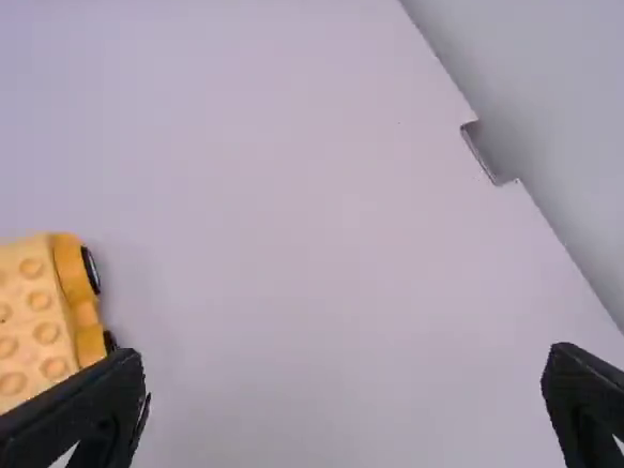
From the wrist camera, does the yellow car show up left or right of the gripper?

Left, no doubt.

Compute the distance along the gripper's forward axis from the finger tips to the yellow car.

I'd say 7.6 cm.

